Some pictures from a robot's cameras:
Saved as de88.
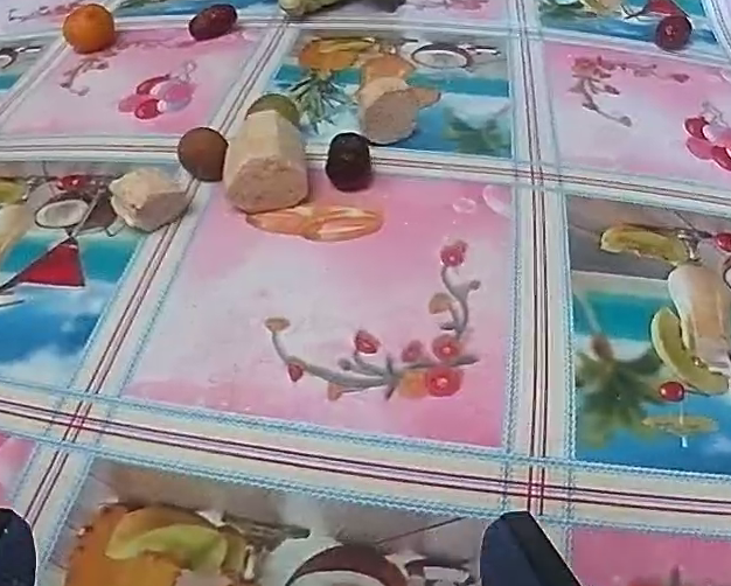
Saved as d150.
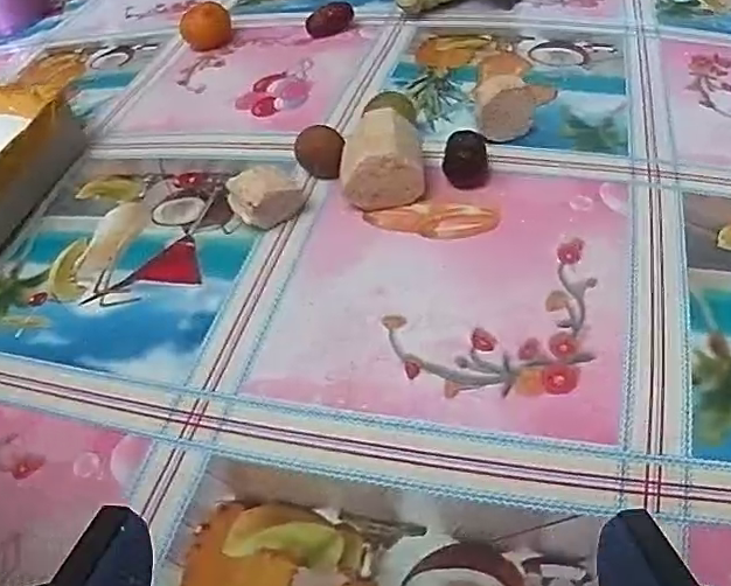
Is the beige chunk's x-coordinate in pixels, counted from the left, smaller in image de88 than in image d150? yes
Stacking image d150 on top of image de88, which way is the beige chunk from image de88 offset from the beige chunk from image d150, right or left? left
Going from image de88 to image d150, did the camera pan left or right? left
